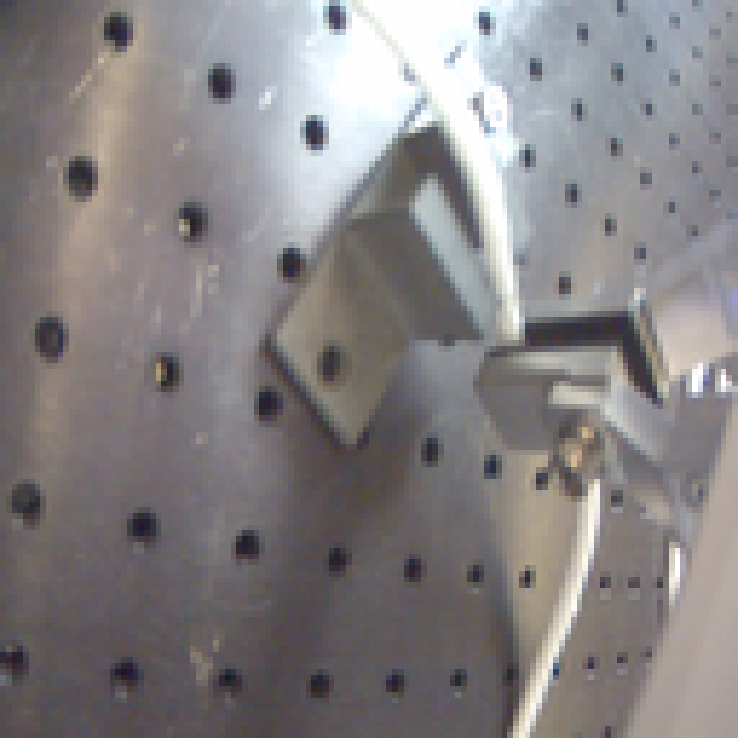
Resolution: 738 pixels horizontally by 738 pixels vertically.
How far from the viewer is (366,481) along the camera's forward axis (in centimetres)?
14.8

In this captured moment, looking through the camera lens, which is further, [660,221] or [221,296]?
[660,221]

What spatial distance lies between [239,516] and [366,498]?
1.33 inches

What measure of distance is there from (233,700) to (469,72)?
0.14 m

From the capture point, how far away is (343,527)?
0.473ft

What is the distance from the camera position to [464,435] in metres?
0.17

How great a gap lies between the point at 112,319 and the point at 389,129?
0.252 feet

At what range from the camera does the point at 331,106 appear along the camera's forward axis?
138 millimetres

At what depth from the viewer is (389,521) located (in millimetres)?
152

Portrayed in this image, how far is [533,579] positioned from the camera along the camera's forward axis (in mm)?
189

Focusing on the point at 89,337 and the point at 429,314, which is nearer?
the point at 89,337

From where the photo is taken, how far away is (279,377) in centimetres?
13.3

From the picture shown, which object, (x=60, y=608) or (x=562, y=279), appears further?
(x=562, y=279)

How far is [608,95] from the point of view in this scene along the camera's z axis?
0.686 ft

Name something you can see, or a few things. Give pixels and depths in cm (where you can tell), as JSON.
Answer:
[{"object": "bracket", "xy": [377, 273], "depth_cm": 14.2}, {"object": "cable", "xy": [487, 233]}, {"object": "worktop", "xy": [147, 579], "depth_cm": 11.6}]

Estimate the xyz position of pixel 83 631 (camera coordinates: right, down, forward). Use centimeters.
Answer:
(-5.8, 3.9, 10.8)

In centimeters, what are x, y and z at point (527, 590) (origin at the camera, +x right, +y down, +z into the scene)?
(4.9, 5.3, 18.6)

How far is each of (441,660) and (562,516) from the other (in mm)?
59
